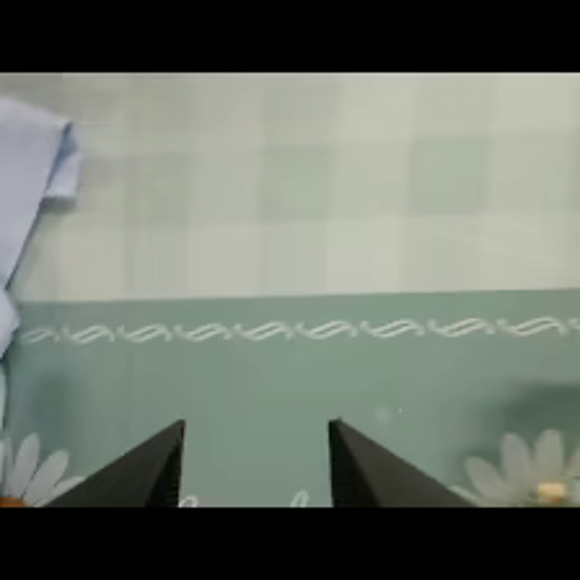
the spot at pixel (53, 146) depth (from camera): 0.349 m
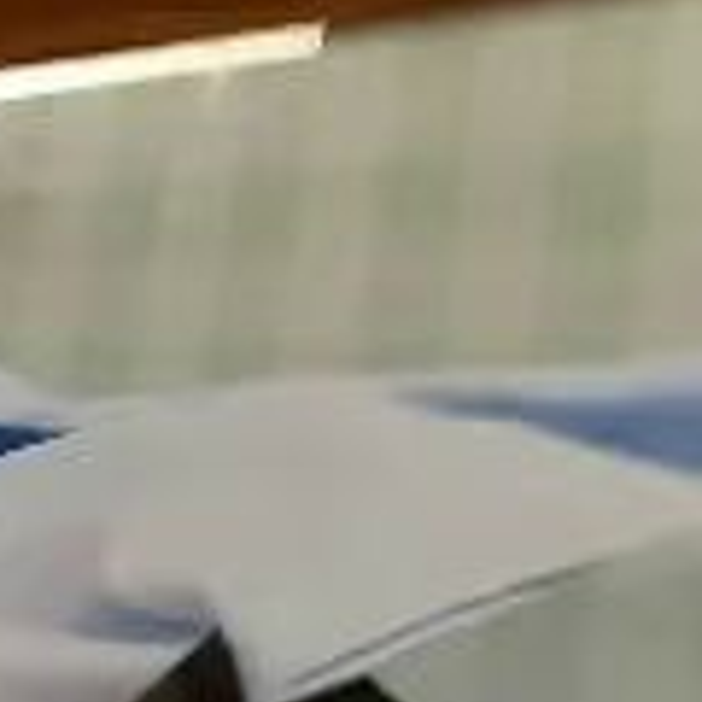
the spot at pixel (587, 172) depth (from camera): 0.548 m
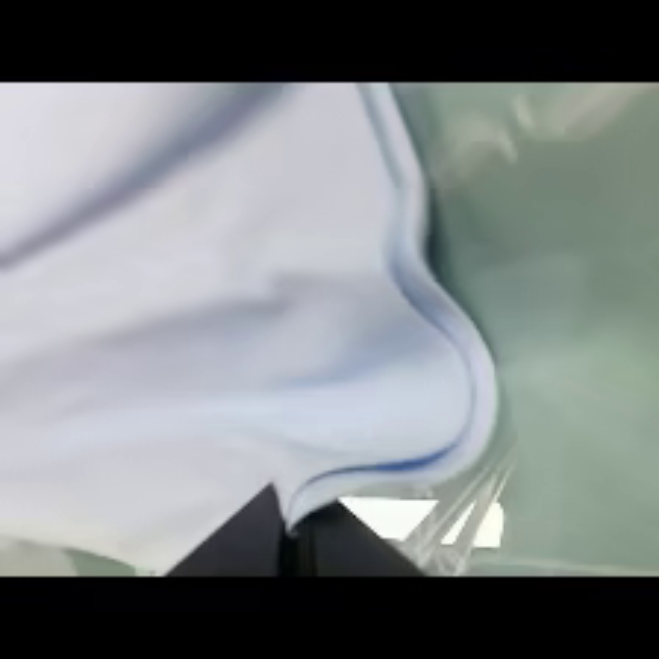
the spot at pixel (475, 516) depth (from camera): 0.221 m
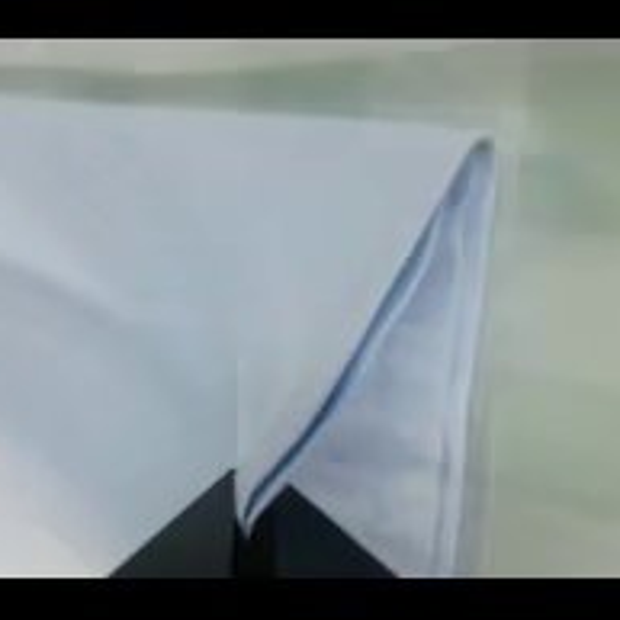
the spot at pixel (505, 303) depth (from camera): 0.202 m
